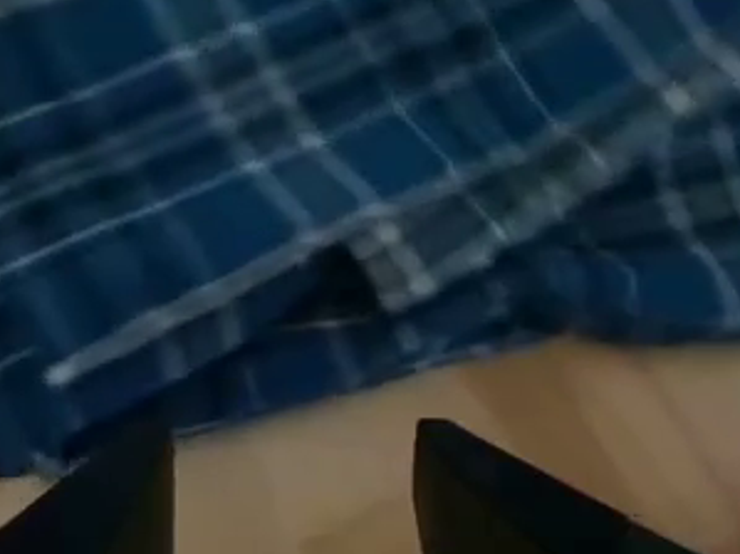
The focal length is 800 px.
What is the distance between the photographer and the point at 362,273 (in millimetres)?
234

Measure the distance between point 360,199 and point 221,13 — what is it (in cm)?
6.8

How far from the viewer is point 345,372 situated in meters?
0.23

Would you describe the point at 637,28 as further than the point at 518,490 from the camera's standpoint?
Yes

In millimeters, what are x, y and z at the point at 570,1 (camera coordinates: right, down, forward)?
(58, -83, 260)

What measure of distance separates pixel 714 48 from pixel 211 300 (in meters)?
0.17

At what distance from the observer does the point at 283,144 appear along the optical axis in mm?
233

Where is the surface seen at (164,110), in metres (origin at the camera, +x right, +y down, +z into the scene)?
(-0.059, -0.048, 0.226)

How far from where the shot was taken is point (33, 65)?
0.728ft

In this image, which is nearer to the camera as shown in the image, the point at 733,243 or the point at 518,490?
the point at 518,490

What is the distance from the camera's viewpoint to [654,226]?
10.26 inches

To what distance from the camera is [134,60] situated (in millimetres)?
226

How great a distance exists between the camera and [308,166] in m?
0.23

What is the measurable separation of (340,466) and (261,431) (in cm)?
2.5

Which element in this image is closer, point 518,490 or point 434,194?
point 518,490

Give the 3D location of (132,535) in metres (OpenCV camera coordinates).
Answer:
(-0.023, 0.025, 0.073)

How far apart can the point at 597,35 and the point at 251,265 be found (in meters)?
0.13

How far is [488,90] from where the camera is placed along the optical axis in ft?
0.81

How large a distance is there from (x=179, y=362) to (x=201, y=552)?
0.05 m

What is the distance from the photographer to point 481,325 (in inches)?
9.63

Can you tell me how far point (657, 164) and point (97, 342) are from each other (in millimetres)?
174
